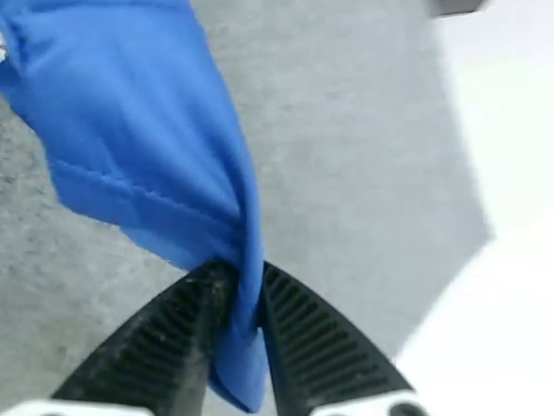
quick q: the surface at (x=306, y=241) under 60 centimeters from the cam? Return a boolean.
true
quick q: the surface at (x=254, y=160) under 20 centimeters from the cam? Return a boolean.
false
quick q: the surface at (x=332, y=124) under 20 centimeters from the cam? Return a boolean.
false
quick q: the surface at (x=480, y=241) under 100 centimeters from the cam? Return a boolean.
true
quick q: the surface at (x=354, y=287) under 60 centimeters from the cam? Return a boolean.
true
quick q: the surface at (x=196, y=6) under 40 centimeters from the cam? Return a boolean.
true
